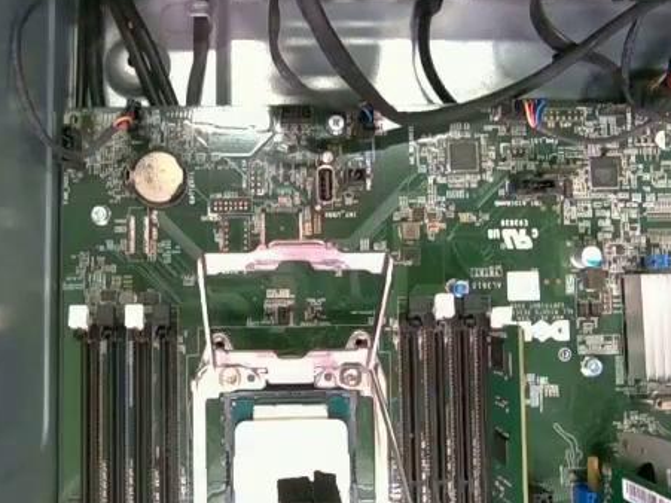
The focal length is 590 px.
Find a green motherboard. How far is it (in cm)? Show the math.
Position in the image: (280, 273)
Endpoints: (61, 350), (628, 350)
Span in pixels = 628 - 61 = 567 px
True span ≈ 22.5 cm
Depth = focal length * true span / span in pixels = 590 * 22.5 / 567 = 23.4 cm
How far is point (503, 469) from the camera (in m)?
0.21
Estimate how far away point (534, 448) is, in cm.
23.2
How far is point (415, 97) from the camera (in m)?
0.25
